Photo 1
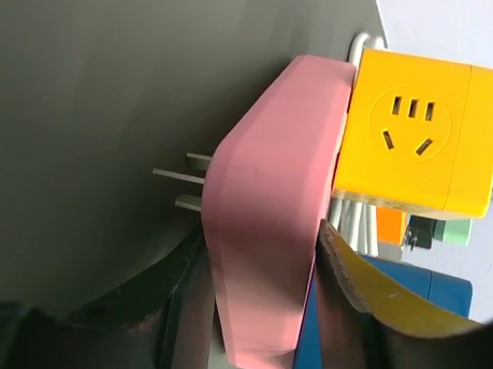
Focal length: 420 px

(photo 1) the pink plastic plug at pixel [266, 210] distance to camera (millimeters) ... 101
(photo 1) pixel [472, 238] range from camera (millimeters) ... 794
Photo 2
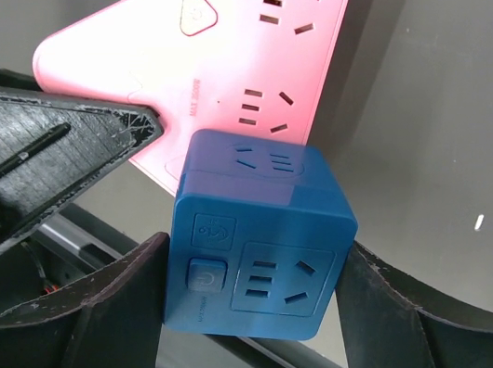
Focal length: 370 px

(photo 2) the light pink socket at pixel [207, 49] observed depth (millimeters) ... 151
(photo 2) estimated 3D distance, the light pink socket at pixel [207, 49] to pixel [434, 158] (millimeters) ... 113
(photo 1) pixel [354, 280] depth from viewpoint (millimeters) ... 92
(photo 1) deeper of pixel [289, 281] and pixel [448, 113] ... pixel [448, 113]
